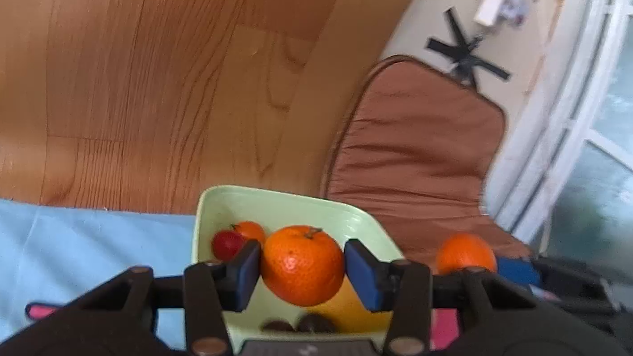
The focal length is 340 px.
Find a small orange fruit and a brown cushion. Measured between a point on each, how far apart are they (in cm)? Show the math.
Small orange fruit: pixel (303, 263), depth ≈ 14.0 cm
Brown cushion: pixel (412, 153), depth ≈ 47.4 cm
Gap in the image plane ≈ 16.8 cm
Depth gap = 47.4 - 14.0 = 33.4 cm
Straight-line distance = sqrt(gap in the image plane^2 + depth gap^2) = sqrt(16.8^2 + 33.4^2) = 37.4 cm
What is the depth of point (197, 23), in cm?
28.1
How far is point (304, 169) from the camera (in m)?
0.439
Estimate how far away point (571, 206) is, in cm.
50.5
